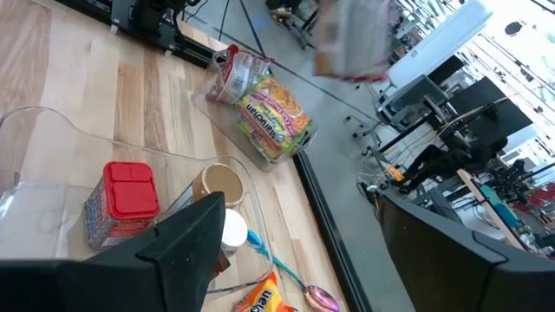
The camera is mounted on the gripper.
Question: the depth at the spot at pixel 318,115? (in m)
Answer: 3.550 m

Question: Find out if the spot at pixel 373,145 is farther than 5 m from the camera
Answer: No

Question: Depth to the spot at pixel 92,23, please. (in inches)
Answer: 20.5 in

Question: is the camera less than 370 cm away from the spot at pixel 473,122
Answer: Yes

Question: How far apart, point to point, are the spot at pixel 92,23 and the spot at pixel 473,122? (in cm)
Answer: 341.8 cm

